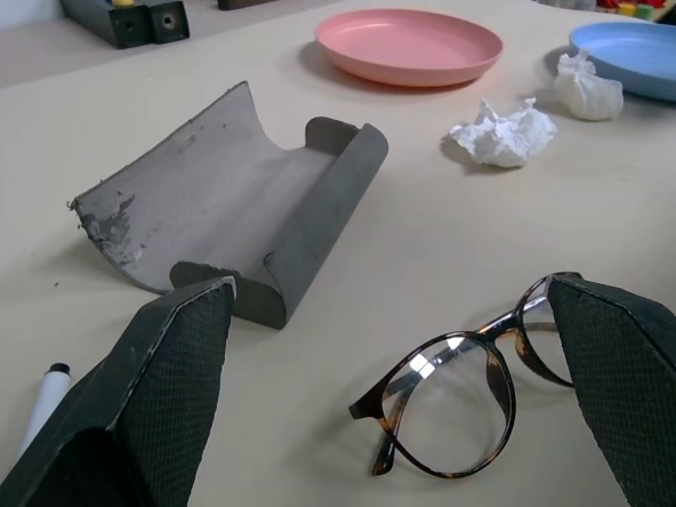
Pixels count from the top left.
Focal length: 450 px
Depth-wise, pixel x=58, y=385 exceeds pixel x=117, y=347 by 10.6 cm.
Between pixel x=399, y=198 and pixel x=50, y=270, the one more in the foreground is pixel x=50, y=270.
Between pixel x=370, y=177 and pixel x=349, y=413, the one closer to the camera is pixel x=349, y=413.
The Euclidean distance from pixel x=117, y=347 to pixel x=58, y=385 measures 13.5 cm.
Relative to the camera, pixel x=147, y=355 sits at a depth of 6.5 cm.
